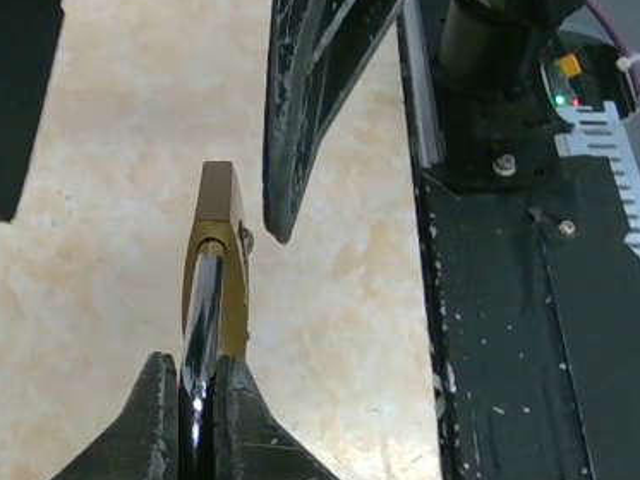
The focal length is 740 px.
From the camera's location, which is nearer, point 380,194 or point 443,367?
point 443,367

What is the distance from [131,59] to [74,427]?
0.280 m

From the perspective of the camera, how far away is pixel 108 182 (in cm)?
46.2

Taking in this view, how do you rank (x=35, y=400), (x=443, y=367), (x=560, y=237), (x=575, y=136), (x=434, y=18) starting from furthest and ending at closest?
(x=434, y=18) > (x=575, y=136) > (x=560, y=237) > (x=443, y=367) > (x=35, y=400)

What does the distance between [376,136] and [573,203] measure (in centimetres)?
12.5

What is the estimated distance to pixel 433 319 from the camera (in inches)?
16.83

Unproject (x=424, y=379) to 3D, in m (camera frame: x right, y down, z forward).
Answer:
(0.053, 0.074, 0.400)

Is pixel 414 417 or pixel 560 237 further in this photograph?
pixel 560 237

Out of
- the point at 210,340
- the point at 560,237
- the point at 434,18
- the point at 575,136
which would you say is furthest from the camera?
the point at 434,18

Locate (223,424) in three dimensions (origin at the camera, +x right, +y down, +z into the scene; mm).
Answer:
(-14, 26, 102)

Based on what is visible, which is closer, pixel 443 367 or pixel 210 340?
pixel 210 340

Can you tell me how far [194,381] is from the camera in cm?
12.3

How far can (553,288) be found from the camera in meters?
0.431

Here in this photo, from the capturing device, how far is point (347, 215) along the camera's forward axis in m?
0.460

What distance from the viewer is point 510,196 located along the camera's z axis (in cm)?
47.1

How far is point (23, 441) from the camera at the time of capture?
360mm

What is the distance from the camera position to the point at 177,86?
1.689ft

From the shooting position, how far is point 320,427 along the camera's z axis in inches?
14.96

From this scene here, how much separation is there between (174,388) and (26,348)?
306mm

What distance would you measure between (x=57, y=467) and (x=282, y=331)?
13.9 centimetres

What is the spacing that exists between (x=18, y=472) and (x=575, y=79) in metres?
0.432

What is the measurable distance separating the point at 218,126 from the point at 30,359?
0.200 metres

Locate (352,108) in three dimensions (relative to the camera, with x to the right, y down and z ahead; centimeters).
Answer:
(1.9, -8.7, 51.1)
